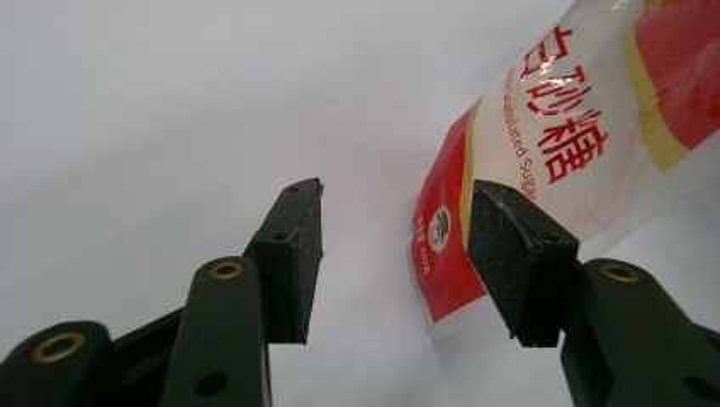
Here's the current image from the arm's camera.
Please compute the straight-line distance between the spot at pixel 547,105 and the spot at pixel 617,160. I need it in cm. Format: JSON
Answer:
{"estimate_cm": 4.5}
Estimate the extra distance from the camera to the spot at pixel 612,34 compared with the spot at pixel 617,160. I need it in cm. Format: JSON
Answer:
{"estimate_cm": 2.6}
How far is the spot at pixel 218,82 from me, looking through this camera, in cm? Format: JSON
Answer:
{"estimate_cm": 23.3}
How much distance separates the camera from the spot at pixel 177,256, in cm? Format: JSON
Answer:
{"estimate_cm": 17.4}
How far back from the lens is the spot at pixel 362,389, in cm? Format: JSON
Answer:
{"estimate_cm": 16.3}
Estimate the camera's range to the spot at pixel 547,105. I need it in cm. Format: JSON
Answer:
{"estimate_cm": 13.7}
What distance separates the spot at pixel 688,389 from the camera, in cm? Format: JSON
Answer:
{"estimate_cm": 4.8}
